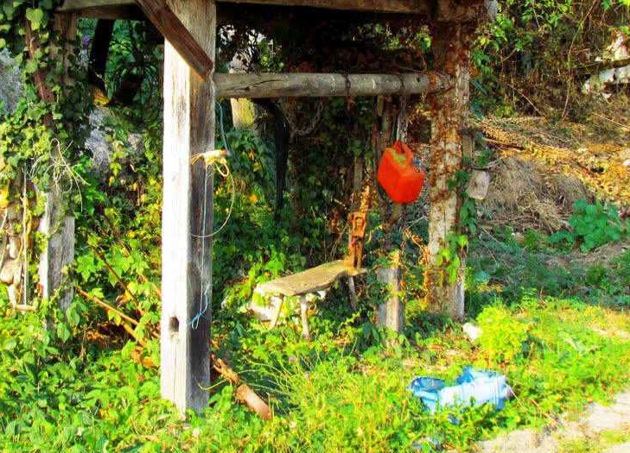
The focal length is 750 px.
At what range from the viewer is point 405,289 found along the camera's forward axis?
6571 millimetres

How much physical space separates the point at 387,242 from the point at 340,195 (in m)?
0.69

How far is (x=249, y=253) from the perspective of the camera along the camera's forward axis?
634 centimetres

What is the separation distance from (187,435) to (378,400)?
1.17m

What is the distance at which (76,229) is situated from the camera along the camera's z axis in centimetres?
535

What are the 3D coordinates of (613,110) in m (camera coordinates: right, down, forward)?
(4.85, -1.89, 12.44)

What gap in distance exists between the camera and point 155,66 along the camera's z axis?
220 inches

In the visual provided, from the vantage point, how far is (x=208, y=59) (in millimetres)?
3974

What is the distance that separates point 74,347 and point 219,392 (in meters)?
1.03

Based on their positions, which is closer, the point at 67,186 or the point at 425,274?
the point at 67,186

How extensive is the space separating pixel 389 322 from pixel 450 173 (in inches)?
51.3

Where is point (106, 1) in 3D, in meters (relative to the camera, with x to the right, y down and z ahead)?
(-1.20, -1.30, 4.23)

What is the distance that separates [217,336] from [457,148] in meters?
2.42

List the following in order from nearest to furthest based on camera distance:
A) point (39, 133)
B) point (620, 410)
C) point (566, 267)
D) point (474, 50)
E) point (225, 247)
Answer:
point (39, 133), point (620, 410), point (225, 247), point (566, 267), point (474, 50)

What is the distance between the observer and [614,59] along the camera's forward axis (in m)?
12.4

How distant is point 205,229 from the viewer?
4181mm

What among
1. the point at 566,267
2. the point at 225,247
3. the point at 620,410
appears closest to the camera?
the point at 620,410

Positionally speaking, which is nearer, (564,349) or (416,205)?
(564,349)

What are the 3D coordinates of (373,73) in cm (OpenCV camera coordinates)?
(43, -113, 553)

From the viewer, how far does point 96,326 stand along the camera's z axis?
16.4 ft

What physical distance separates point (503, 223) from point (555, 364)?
152 inches

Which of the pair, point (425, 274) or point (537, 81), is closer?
point (425, 274)

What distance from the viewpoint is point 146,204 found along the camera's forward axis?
7217mm
